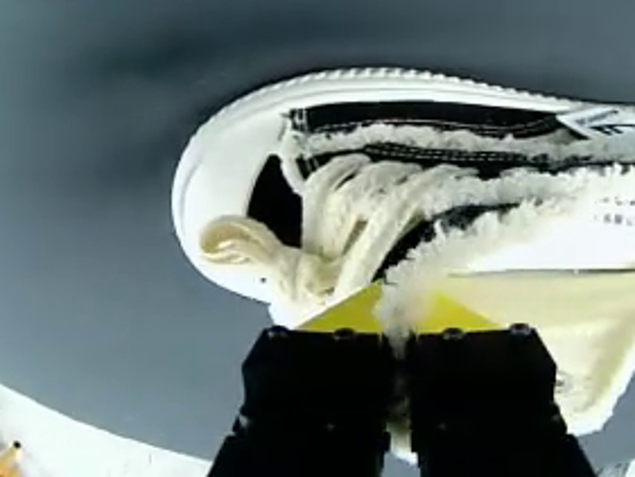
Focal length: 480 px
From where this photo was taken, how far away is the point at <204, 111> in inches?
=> About 8.8 inches.
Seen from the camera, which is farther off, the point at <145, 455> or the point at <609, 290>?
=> The point at <145, 455>, it's more distant.
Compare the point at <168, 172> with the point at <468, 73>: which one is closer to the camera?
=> Looks like the point at <468, 73>.
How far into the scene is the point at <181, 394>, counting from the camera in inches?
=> Maybe 11.9 inches.
